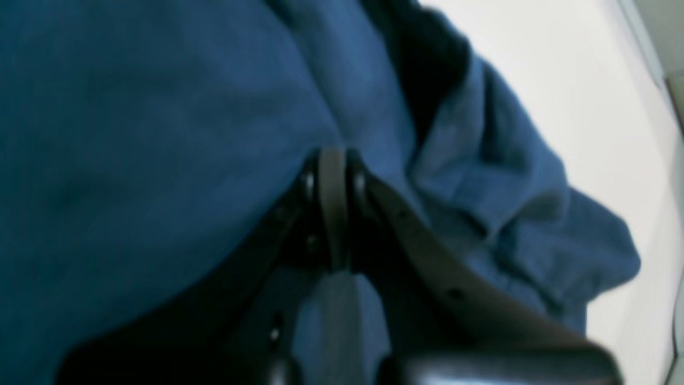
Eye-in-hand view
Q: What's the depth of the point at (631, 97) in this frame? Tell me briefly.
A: Relative to the camera, the point at (631, 97) sits at a depth of 10.8 in.
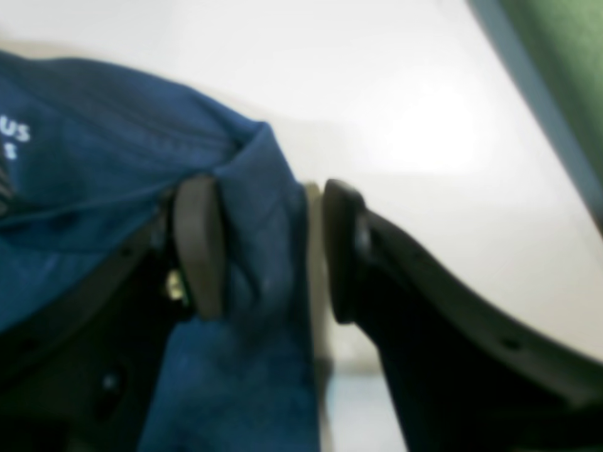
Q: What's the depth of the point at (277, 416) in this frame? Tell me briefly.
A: Relative to the camera, the point at (277, 416) sits at a depth of 4.7 in.
